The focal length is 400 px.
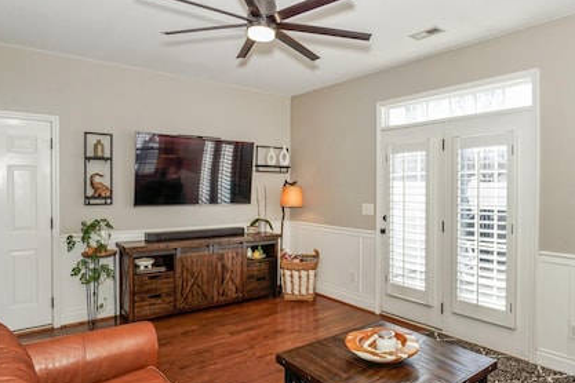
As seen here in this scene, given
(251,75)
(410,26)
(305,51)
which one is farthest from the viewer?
(251,75)

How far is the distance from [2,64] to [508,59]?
15.1ft

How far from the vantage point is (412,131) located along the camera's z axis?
4.02m

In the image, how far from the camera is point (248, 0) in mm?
2201

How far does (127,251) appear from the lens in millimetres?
4339

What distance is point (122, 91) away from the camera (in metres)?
4.79

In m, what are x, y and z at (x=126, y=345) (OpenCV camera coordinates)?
(-0.81, 0.79, 2.16)

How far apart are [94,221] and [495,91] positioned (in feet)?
13.7

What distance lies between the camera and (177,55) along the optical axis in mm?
4343

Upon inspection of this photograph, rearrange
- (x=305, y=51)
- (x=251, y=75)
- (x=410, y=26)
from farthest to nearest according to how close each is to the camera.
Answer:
(x=251, y=75), (x=410, y=26), (x=305, y=51)

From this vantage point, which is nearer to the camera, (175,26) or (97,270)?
(175,26)

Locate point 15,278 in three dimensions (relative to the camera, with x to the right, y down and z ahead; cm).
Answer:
(-258, 86, 428)

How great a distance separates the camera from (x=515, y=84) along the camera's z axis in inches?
125

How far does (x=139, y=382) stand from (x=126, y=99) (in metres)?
3.56

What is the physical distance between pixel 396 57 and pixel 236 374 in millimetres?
3249

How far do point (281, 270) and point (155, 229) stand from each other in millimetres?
1577

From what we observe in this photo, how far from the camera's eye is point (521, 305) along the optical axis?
3.03 m

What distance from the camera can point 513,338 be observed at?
3.09 metres

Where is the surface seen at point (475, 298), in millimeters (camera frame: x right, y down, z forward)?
(1693, 963, 3369)

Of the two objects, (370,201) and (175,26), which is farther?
(370,201)

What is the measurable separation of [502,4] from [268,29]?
68.4 inches

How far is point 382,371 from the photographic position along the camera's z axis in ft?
6.56

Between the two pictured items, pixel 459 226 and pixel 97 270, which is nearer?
pixel 459 226
